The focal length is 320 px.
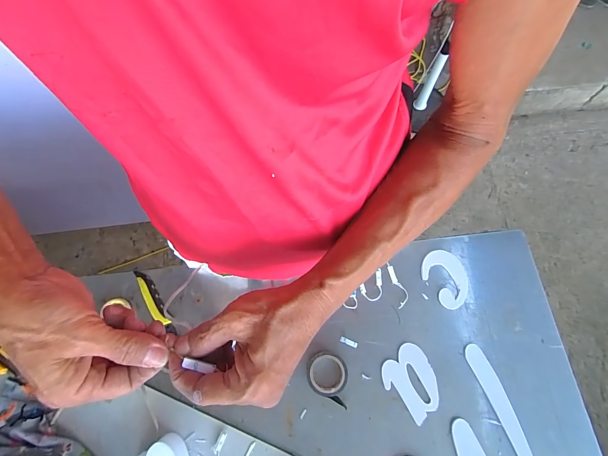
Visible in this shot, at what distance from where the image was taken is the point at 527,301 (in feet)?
1.592

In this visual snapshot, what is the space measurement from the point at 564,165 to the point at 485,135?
1507 mm

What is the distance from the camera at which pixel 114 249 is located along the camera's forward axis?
129.3 cm

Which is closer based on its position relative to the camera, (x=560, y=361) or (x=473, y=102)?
(x=473, y=102)

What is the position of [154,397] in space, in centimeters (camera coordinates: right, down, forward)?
(-20.7, 23.5, 43.7)

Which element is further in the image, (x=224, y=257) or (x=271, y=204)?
(x=224, y=257)

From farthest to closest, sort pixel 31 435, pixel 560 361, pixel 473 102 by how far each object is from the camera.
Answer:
pixel 560 361, pixel 31 435, pixel 473 102

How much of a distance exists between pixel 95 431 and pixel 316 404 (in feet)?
0.998

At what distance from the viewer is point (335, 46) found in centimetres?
18.1

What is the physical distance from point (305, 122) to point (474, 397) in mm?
442

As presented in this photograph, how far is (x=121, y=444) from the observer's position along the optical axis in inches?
16.73

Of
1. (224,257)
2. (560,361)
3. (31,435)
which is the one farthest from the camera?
(560,361)

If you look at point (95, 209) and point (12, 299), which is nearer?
point (12, 299)

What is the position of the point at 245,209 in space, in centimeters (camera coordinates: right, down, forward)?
(-4.7, -1.5, 25.2)

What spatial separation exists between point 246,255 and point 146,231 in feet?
3.967

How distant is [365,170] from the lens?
0.932 ft

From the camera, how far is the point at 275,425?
0.433m

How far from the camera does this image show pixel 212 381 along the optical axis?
233 mm

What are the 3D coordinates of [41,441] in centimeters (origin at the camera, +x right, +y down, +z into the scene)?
(-33.5, 27.2, 40.3)

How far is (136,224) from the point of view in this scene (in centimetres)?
136.5

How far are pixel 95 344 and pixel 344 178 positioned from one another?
0.226 m

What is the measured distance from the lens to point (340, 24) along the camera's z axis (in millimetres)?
168

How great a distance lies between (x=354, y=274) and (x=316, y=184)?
81 mm
